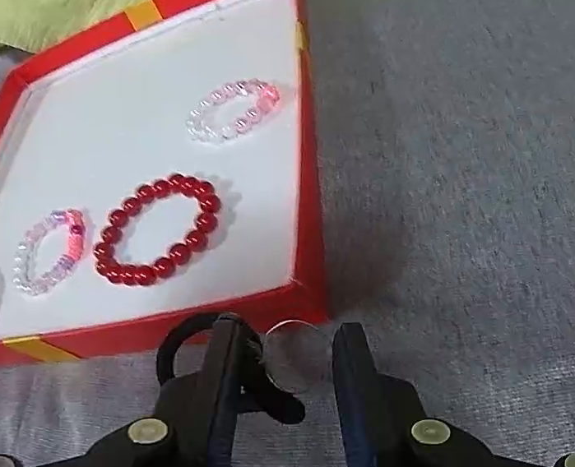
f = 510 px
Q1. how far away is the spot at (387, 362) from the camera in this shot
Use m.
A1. 0.163 m.

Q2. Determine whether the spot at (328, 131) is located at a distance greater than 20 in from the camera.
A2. No.

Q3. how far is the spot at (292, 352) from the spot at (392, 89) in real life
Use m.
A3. 0.137 m.

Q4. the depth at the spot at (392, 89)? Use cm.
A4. 23.7 cm.

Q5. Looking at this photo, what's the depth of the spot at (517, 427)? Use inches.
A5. 5.3 in.

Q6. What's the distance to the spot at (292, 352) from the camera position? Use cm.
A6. 17.8 cm.

